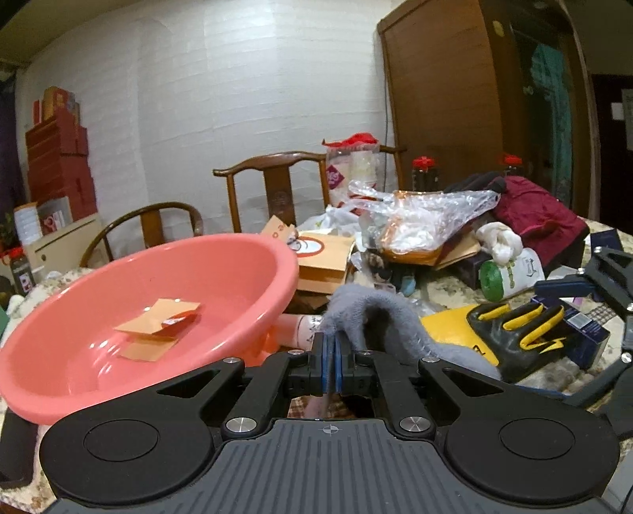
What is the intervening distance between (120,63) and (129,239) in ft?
3.452

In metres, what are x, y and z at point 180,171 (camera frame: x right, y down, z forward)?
(-0.784, -0.517, 1.370)

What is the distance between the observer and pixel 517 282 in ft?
1.098

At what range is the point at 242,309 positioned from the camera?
37.4 cm

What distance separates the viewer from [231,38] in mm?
1151

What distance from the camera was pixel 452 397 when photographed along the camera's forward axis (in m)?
0.069

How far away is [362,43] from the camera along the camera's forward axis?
1.387 meters

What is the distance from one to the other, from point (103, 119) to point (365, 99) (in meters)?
1.533

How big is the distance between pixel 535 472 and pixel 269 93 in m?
1.645

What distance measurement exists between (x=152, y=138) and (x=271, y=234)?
1.383 m

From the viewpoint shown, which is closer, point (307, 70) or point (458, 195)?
point (458, 195)

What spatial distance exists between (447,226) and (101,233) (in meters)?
1.518

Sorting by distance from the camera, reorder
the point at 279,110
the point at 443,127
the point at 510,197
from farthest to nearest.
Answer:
the point at 279,110, the point at 443,127, the point at 510,197

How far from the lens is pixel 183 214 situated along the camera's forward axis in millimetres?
1395

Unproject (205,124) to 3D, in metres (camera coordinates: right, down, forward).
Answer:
(-0.638, -0.747, 1.309)

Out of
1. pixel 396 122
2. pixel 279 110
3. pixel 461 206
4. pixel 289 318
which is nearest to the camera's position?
pixel 289 318

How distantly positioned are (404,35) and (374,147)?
1.173 metres

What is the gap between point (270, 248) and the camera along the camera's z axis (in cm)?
32.7

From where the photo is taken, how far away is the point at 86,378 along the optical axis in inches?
10.24

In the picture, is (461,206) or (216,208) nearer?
(461,206)

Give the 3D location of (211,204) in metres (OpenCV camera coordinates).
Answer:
(-0.623, -0.342, 1.464)

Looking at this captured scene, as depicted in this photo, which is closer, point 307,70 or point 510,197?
point 510,197

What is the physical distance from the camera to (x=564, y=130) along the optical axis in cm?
101.0
